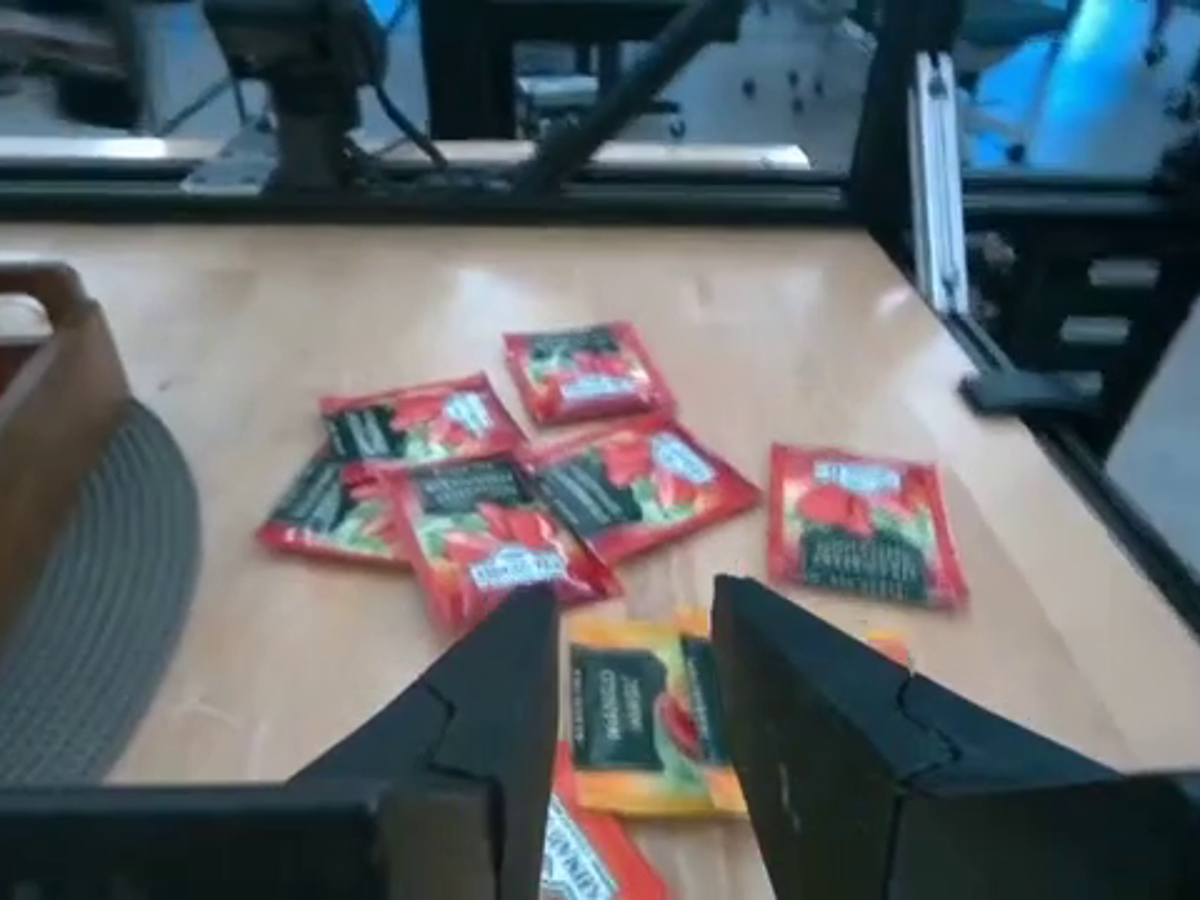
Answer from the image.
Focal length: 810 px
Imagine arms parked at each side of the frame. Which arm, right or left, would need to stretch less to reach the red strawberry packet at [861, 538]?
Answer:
Right.
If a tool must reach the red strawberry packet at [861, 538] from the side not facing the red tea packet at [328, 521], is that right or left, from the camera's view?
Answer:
Right.
